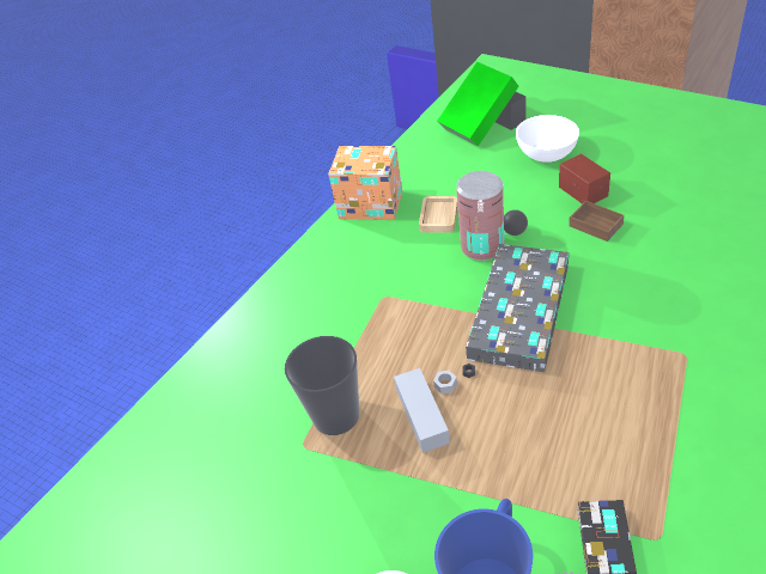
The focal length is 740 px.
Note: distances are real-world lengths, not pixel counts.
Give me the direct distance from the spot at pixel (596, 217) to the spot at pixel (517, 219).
0.134 metres
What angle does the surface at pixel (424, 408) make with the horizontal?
0°
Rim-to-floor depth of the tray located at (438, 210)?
0.008 metres
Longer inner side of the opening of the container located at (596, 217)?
0.063 metres
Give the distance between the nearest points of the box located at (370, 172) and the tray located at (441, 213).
0.042 metres
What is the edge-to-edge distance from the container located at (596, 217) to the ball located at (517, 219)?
0.064 metres
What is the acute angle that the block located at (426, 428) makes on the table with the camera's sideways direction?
73°
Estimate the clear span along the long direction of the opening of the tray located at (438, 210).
0.065 metres
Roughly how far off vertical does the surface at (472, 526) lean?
4°
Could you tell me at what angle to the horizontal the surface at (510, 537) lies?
86°
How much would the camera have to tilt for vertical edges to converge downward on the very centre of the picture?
47°
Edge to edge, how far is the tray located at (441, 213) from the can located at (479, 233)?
0.029 metres
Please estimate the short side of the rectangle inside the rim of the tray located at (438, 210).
0.045 metres
